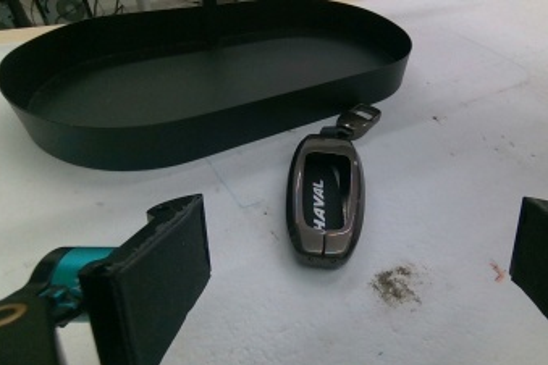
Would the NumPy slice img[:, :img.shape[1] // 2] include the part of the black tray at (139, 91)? Yes.
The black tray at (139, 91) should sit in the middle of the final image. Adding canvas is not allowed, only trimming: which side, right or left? Right.
